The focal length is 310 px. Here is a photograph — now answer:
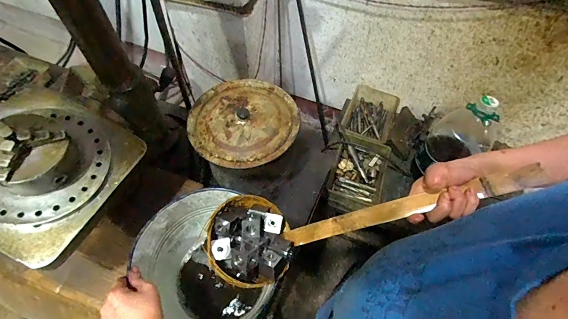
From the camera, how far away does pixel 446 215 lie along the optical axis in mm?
414

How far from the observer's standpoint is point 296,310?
125.1 cm

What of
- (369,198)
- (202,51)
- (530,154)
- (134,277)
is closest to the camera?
(530,154)

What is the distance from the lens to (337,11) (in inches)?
45.84

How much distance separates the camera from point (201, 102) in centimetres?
75.6

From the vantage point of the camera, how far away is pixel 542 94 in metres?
1.14

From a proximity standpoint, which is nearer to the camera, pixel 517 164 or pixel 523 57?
pixel 517 164

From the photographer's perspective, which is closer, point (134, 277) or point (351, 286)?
point (351, 286)

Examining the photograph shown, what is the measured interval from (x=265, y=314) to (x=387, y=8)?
1.04 meters

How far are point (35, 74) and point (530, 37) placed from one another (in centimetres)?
160.8

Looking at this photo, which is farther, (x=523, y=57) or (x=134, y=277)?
(x=523, y=57)

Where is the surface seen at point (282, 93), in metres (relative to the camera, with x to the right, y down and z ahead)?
(-0.003, -0.163, 0.770)

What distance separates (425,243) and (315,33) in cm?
112.5

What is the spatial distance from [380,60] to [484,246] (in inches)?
45.52

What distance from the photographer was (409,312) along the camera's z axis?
28.6 cm

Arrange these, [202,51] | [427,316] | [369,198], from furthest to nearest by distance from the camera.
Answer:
[202,51]
[369,198]
[427,316]

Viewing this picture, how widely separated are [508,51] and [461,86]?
7.89 inches

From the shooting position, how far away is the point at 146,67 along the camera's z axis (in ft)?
6.22

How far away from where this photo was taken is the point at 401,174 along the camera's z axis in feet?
3.69

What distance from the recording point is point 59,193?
1.676ft

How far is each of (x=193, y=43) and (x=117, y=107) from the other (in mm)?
705

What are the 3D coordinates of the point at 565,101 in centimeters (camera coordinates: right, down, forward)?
(102.1, -21.1, 112.0)

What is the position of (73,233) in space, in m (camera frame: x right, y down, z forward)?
(-0.340, 0.119, 0.500)
